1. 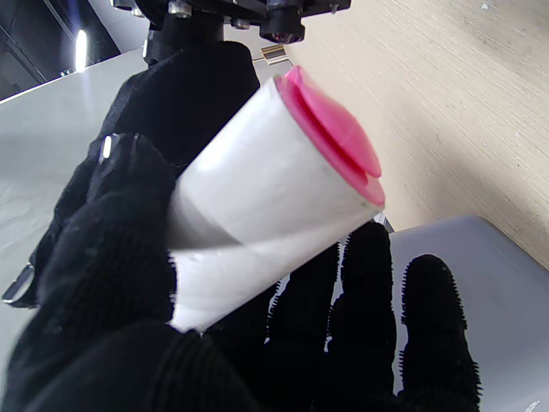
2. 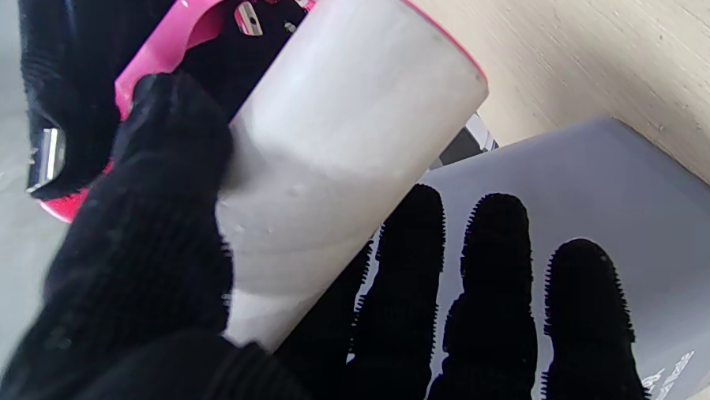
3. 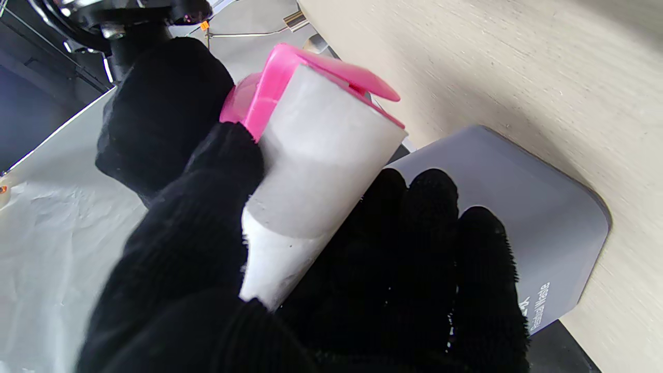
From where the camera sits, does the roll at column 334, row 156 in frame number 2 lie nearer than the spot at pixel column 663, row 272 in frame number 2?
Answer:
Yes
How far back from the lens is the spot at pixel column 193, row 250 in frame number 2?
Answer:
About 6.8 cm
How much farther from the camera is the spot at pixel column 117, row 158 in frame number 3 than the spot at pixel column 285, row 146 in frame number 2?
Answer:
3.9 cm
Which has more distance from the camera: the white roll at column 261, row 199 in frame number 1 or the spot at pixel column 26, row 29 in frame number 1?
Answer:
The spot at pixel column 26, row 29 in frame number 1
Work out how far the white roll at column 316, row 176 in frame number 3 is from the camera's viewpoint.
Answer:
About 9.8 cm
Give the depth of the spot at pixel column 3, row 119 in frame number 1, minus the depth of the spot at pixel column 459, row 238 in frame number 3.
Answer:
77.2 cm
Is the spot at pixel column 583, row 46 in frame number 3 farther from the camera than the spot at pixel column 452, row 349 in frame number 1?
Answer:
Yes
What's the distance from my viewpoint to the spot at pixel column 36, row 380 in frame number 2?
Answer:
About 5.2 cm
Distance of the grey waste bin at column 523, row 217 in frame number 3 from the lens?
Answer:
About 20.2 cm
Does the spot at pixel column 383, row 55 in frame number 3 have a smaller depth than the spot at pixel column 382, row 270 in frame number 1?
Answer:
No
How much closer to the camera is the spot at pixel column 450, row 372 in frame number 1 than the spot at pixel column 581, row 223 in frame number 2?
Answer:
14.7 cm
